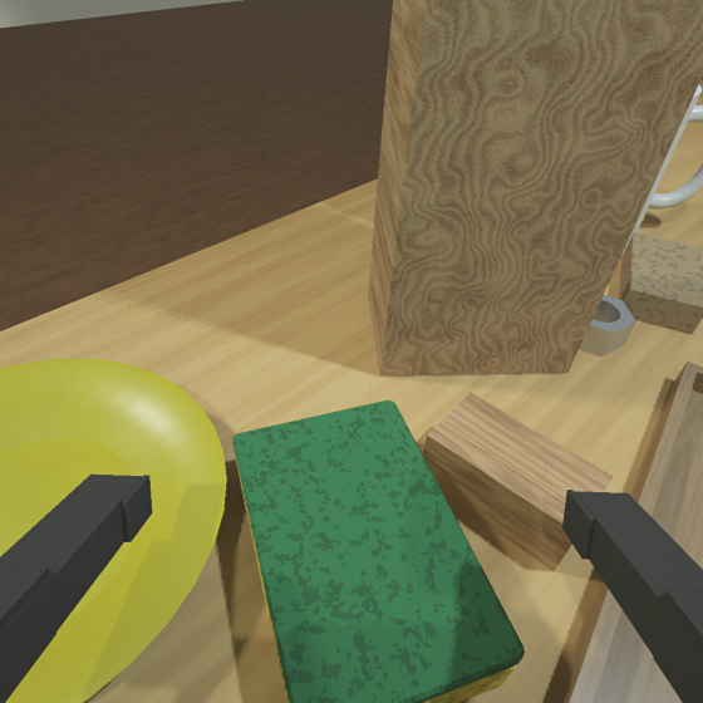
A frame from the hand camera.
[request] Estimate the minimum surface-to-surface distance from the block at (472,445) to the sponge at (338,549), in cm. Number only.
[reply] 0.5
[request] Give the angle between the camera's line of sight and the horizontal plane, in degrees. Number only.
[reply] 42
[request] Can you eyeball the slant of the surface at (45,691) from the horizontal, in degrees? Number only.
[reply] 27
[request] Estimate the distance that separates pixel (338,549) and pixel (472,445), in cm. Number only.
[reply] 6.5
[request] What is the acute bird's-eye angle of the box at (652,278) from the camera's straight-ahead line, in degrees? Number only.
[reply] 21
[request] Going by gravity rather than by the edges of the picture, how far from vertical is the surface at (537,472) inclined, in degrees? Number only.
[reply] 90
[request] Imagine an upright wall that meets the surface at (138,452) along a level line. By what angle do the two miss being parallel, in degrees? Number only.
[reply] 61
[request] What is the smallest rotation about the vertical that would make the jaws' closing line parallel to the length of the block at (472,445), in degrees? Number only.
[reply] 39
